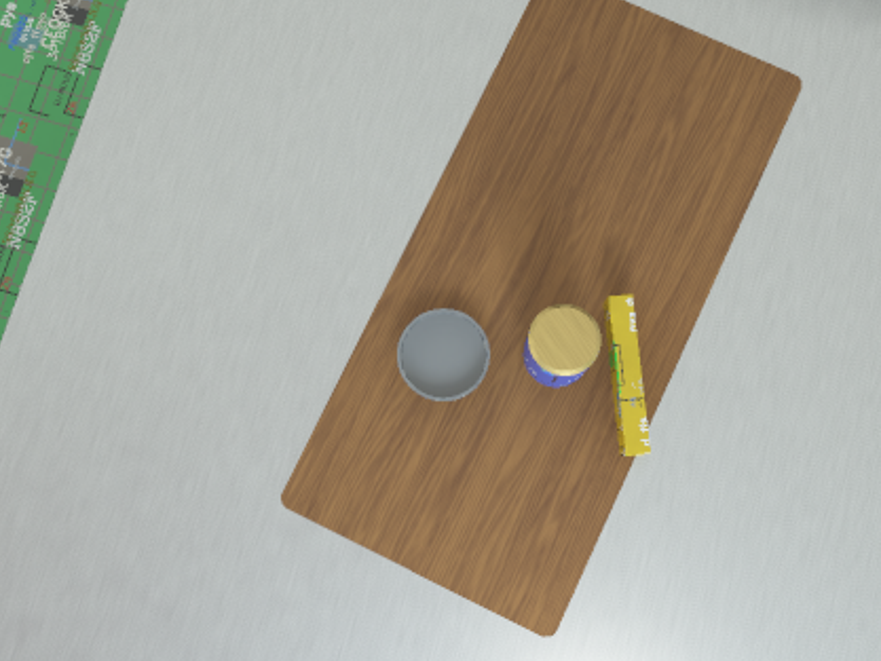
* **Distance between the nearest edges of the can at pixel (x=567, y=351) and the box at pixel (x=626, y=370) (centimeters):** 2.1 centimetres
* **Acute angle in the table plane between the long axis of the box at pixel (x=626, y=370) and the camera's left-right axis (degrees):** 85 deg
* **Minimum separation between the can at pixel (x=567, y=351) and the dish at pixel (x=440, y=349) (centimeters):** 3.4 centimetres
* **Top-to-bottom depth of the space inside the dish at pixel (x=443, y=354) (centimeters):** 1.3 centimetres
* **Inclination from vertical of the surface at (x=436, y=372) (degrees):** 90 deg
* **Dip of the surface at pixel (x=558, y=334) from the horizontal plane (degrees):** 0 deg
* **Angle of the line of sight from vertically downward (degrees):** 9 deg
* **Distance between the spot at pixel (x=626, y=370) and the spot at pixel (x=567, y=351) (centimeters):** 10.1 centimetres
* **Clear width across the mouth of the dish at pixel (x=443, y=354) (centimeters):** 8.7 centimetres
